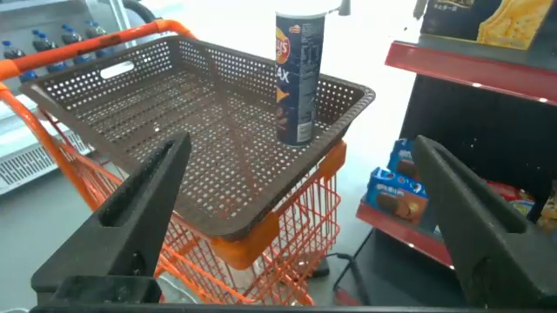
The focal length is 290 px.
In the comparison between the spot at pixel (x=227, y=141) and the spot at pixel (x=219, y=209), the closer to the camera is the spot at pixel (x=219, y=209).
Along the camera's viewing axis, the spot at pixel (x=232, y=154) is 18.0 inches out.
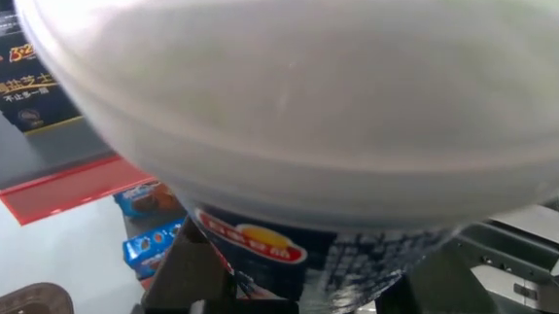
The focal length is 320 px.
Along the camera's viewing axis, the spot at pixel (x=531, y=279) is 15.1 inches out.
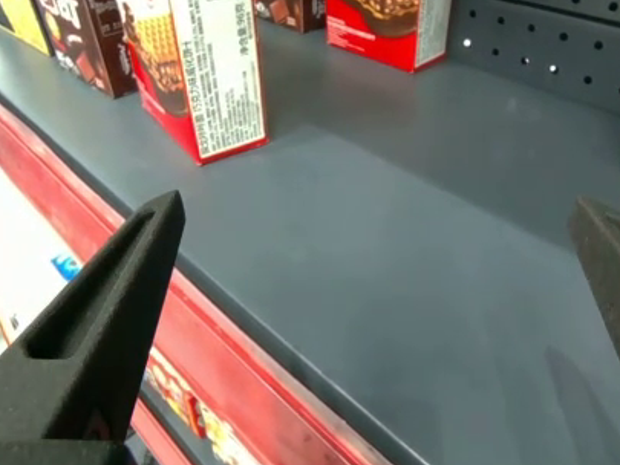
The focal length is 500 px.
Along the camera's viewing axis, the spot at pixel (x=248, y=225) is 11.1 inches out.
